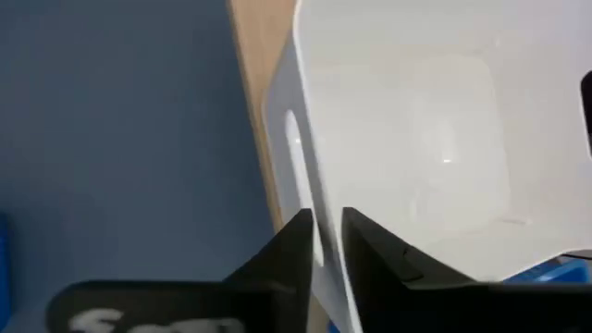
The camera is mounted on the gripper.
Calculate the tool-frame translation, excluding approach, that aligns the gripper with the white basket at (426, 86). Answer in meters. Right 0.072 meters / up 0.037 meters.
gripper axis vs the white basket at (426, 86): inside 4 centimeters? Nope.
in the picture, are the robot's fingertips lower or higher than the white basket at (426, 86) Lower.
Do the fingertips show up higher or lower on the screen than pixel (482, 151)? Lower.
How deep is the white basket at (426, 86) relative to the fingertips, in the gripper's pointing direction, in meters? 0.104 meters.
